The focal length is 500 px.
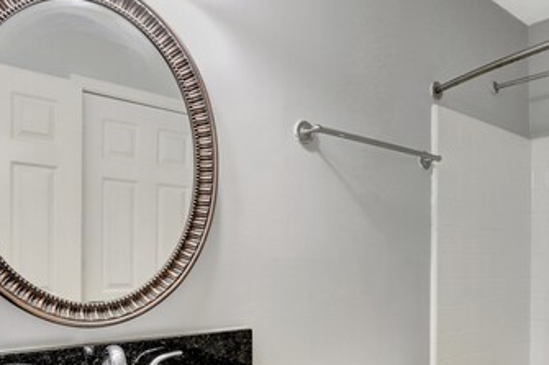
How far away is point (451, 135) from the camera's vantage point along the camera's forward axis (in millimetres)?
2087

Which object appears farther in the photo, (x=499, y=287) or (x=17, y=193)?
(x=499, y=287)

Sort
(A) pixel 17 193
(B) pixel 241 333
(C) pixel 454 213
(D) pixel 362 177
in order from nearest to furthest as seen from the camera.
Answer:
1. (A) pixel 17 193
2. (B) pixel 241 333
3. (D) pixel 362 177
4. (C) pixel 454 213

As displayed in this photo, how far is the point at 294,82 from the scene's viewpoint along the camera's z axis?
5.18 feet

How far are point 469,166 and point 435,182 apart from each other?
27cm

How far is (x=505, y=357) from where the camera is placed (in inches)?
86.4

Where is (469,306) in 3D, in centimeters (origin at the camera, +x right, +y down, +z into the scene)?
(85, 54, 204)

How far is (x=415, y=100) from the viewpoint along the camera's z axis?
77.2 inches

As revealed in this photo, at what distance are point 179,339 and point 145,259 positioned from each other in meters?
0.21

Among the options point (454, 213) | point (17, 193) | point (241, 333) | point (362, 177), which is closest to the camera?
point (17, 193)

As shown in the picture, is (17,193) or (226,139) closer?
(17,193)

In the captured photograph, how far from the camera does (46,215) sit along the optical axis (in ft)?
3.64

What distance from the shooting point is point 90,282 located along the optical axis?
114cm

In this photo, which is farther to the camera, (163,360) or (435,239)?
(435,239)

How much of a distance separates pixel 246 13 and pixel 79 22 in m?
0.47

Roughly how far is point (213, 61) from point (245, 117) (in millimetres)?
165

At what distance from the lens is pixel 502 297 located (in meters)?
2.22

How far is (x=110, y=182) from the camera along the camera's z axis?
1.20 metres

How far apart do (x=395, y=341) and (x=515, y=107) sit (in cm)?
144

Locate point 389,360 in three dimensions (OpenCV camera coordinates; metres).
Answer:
(0.42, 0.65, 1.72)

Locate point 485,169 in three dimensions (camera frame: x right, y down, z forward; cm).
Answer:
(98, -6, 224)

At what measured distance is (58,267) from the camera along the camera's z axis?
1107 millimetres

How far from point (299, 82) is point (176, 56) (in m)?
0.42
